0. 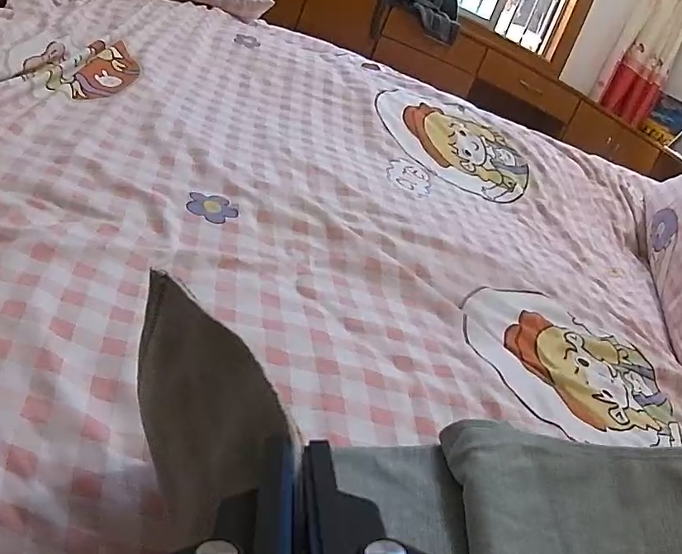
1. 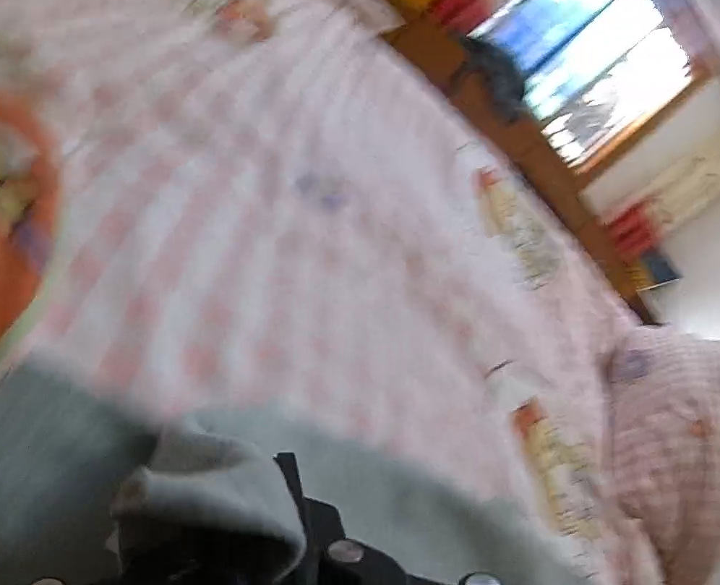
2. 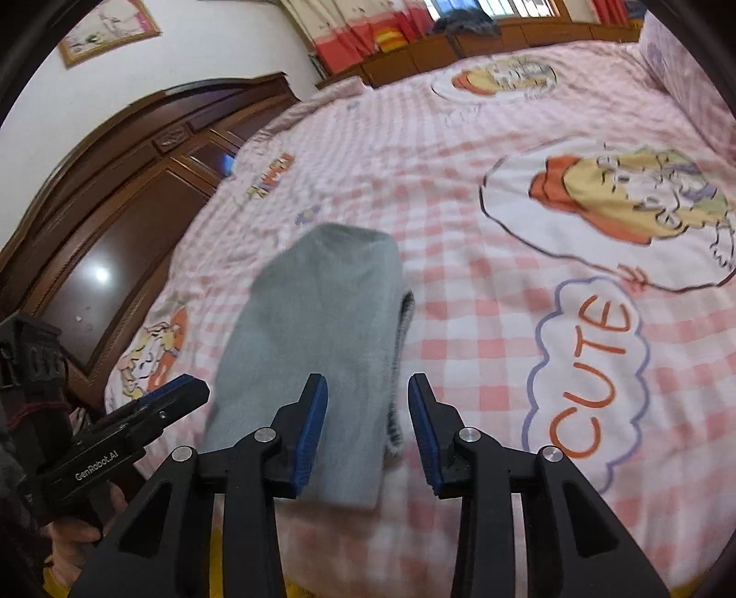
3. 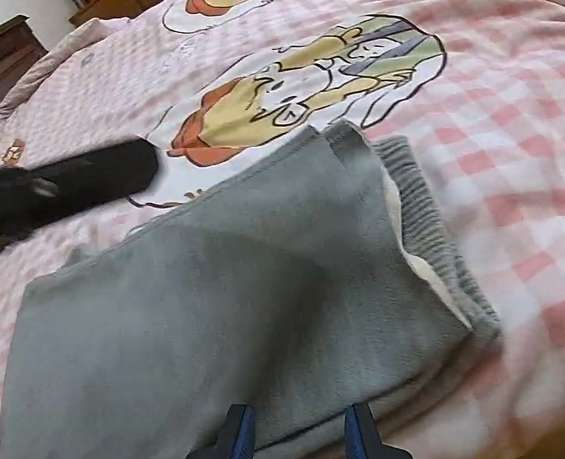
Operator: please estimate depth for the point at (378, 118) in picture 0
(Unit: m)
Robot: Approximately 0.899 metres.
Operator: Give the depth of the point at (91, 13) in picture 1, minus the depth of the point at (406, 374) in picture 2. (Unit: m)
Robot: 0.146 metres.
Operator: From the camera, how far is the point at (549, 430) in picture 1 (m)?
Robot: Approximately 0.562 metres.
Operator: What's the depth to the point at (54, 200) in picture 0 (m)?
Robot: Approximately 0.400 metres.
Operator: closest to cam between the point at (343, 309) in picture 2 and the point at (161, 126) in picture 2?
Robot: The point at (343, 309) in picture 2.
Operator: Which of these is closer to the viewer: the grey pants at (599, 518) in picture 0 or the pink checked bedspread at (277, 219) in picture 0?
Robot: The grey pants.
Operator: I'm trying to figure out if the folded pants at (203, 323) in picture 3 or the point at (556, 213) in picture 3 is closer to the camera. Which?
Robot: The point at (556, 213) in picture 3.
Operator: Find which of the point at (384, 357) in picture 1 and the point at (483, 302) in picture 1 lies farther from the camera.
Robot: The point at (483, 302) in picture 1.
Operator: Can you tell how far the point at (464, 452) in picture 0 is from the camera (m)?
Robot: Approximately 0.312 metres.
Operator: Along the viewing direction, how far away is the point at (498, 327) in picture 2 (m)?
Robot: Approximately 0.167 metres.
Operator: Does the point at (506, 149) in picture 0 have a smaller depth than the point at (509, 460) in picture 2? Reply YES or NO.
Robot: NO.
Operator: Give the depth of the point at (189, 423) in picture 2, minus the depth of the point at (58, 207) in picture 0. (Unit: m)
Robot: -0.157 metres.
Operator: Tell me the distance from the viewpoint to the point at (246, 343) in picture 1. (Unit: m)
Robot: Approximately 0.245 metres.
